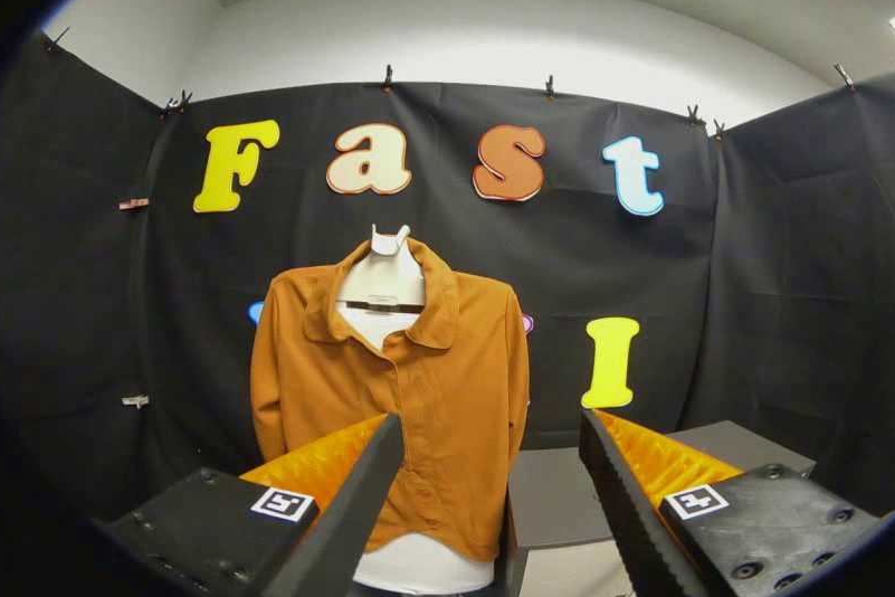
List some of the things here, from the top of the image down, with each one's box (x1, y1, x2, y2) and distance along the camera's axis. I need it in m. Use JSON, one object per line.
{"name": "black curtain", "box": [144, 83, 716, 483], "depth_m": 0.996}
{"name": "yellow letter", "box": [193, 120, 280, 212], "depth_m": 0.818}
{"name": "yellow letter", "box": [326, 123, 412, 195], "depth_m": 0.909}
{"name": "brown letter", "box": [473, 125, 546, 201], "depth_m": 0.969}
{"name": "blue letter", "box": [602, 136, 664, 216], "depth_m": 1.017}
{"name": "brown shirt", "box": [250, 238, 529, 561], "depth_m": 0.501}
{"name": "yellow letter", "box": [581, 318, 639, 408], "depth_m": 0.989}

